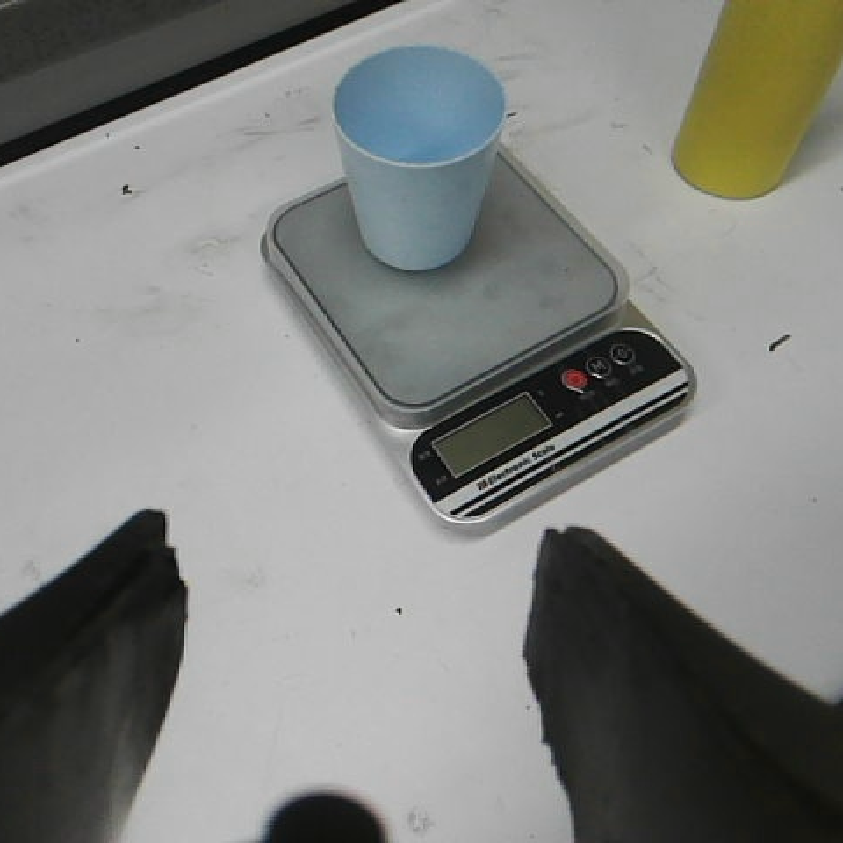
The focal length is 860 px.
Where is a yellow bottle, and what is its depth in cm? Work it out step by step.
Position in the image: (775, 57)
Opposite edges: (706, 55), (816, 110)
Size in the image = √((816 − 706)² + (110 − 55)²) = 123 px
Actual size ≈ 6.3 cm
Distance = focal length × actual size ÷ size in the image = 860 × 6.3 ÷ 123 = 44.0 cm
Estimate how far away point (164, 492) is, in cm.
40.8
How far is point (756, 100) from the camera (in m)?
0.439
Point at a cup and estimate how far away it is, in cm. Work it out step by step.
Position in the image: (418, 109)
Opposite edges: (419, 46), (419, 269)
Size in the image = 269 − 46 = 223 px
Actual size ≈ 10.0 cm
Distance = focal length × actual size ÷ size in the image = 860 × 10.0 ÷ 223 = 38.6 cm
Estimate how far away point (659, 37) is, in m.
0.574
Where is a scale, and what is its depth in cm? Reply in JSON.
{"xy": [508, 367], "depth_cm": 40.0}
